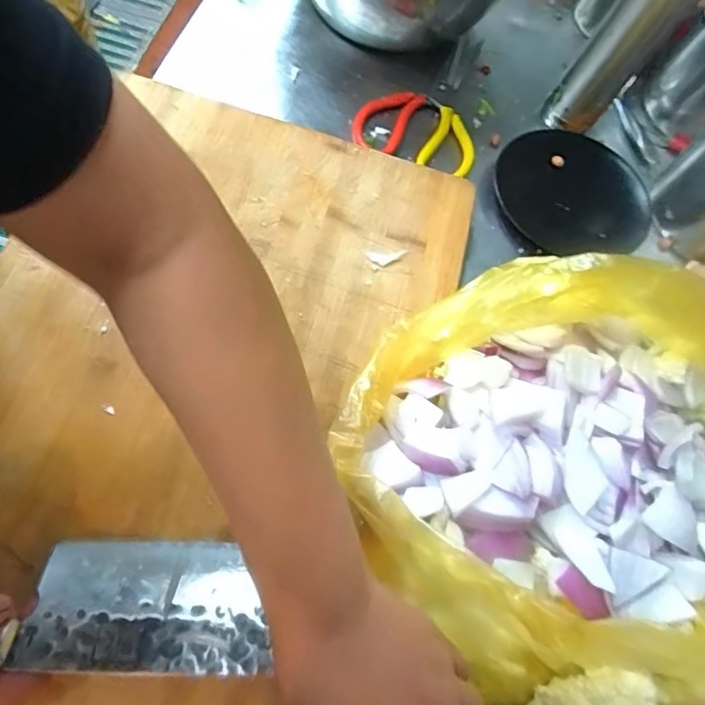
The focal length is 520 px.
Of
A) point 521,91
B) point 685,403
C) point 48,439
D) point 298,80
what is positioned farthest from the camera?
point 521,91

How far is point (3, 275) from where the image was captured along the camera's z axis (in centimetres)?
40.5

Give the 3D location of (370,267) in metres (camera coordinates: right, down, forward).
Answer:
(0.011, -0.081, 0.488)

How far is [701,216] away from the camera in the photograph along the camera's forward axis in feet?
1.93

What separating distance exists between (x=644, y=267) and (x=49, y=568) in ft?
1.44

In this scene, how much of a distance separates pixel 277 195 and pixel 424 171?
0.16 meters

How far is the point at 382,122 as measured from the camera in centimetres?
58.9

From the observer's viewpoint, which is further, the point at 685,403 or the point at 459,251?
the point at 459,251

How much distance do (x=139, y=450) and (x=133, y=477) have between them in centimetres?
2.0

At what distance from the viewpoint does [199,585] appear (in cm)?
34.8

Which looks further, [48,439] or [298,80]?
[298,80]

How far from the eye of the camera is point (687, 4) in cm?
51.0

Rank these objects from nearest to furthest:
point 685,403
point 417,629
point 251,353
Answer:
point 251,353 → point 417,629 → point 685,403

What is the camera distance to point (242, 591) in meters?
0.35

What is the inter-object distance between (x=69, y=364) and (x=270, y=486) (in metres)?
0.25

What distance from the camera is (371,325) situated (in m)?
0.46

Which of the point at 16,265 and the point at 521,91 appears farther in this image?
the point at 521,91

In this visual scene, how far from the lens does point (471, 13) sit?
59.7 centimetres

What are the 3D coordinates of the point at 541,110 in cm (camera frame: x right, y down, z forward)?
(21.8, -29.3, 64.5)

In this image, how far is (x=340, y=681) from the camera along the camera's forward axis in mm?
266

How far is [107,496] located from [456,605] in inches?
10.26

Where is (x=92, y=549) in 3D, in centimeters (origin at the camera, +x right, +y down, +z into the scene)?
(-18.7, 13.8, 35.3)

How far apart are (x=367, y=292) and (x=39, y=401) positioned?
0.955ft
